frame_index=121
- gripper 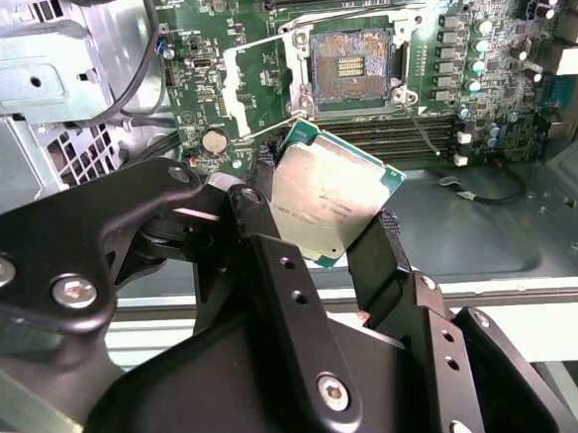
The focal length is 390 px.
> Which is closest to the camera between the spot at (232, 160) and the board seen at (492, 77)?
the board seen at (492, 77)
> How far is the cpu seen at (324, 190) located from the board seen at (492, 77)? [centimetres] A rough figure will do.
23 cm
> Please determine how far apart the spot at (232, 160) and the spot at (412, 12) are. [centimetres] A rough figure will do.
18 cm
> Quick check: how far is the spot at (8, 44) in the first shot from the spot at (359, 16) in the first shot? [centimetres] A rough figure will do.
22 cm
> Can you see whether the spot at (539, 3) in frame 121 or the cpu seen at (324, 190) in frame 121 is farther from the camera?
the spot at (539, 3) in frame 121
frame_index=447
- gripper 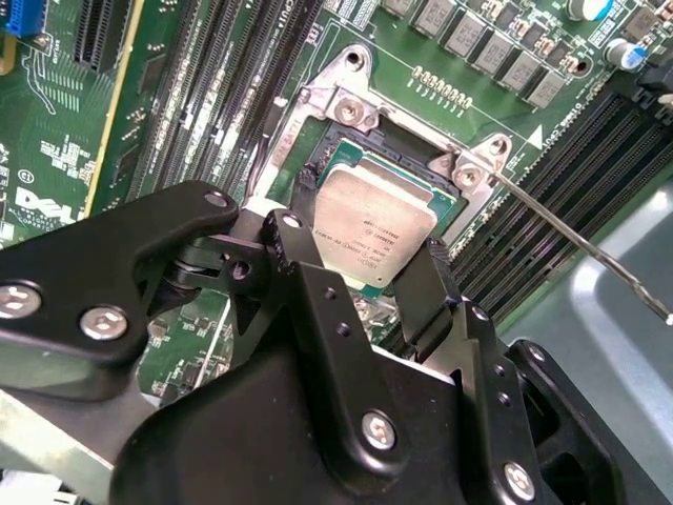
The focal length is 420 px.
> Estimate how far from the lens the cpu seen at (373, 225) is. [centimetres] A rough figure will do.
14 cm
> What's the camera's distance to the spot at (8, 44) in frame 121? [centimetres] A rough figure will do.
22 cm
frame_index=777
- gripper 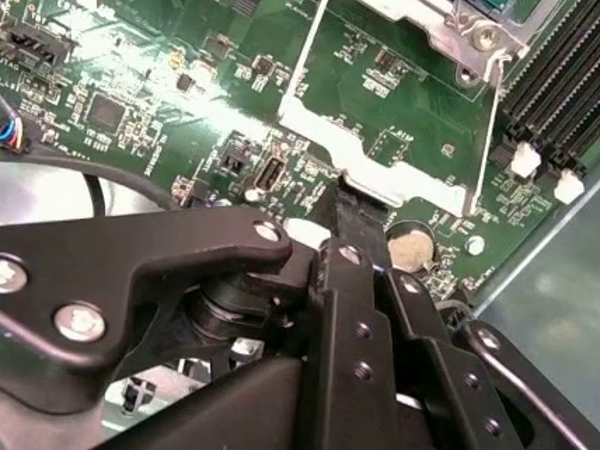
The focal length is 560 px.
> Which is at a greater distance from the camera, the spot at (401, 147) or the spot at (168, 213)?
the spot at (401, 147)
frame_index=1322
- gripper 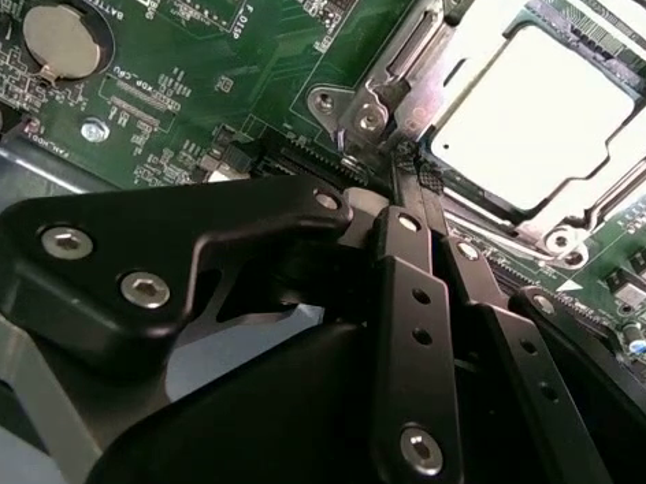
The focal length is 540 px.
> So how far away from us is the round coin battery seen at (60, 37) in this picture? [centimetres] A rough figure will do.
14 cm
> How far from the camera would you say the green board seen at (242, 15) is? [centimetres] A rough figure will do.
14 cm
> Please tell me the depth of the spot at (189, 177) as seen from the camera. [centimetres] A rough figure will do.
17 cm
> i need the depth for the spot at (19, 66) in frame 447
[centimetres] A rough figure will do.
12 cm
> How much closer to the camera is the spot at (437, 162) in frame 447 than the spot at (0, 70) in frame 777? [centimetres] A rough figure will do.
5 cm
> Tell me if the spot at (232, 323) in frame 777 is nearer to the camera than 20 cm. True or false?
true
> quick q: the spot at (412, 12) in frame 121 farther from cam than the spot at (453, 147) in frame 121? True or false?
false
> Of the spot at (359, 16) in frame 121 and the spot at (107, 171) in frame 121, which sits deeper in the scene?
the spot at (107, 171) in frame 121
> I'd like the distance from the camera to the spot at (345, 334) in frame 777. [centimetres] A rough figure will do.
9 cm
